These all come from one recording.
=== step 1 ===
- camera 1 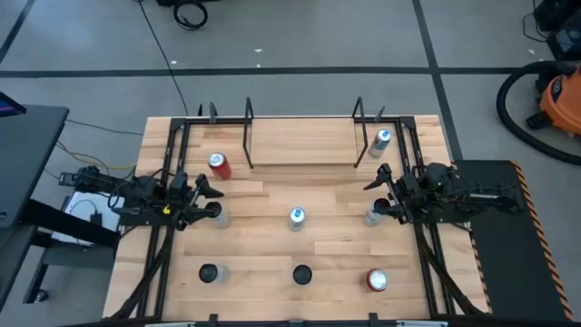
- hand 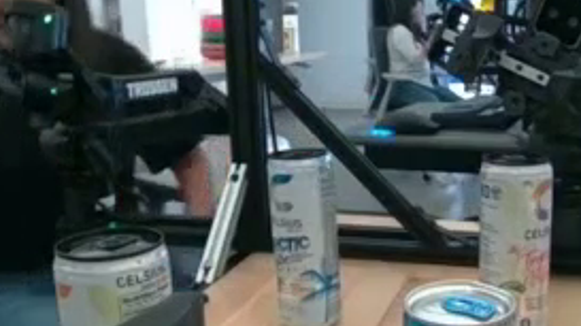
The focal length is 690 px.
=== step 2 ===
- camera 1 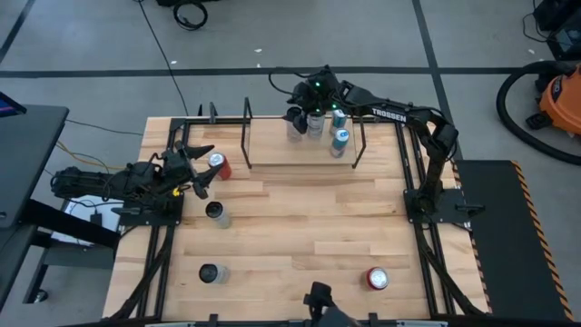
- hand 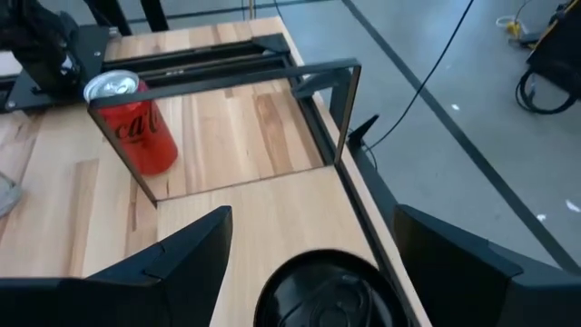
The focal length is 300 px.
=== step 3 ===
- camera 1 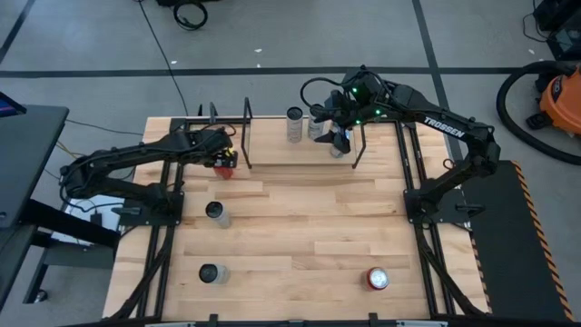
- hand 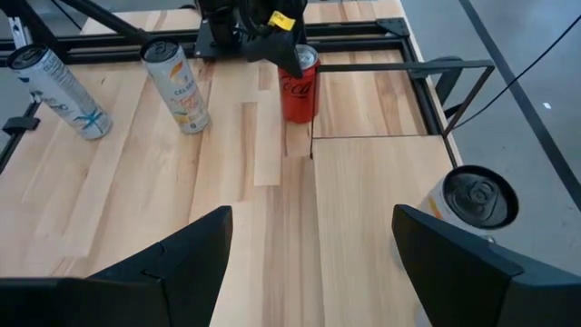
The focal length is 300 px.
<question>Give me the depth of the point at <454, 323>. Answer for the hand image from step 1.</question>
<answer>0.298 meters.</answer>
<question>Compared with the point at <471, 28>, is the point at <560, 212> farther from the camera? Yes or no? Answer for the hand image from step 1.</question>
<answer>Yes.</answer>
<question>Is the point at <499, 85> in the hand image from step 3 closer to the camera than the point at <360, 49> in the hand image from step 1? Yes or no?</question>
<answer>Yes.</answer>
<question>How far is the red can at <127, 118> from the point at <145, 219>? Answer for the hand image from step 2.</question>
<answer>0.122 meters.</answer>
